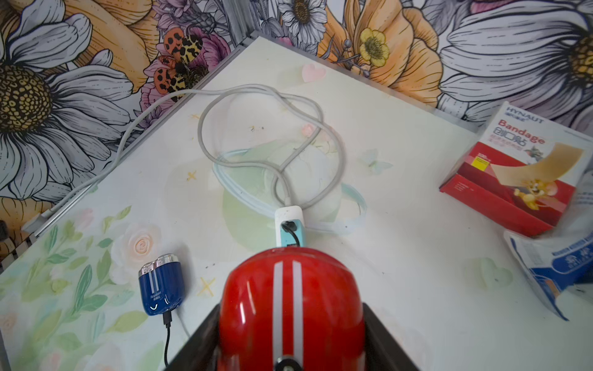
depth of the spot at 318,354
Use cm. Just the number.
6.7

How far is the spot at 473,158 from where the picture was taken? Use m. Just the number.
0.264

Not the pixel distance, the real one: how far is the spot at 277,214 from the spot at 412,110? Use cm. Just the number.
29.1

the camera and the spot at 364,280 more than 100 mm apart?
yes

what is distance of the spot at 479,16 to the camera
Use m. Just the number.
0.261

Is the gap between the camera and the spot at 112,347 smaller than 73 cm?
yes

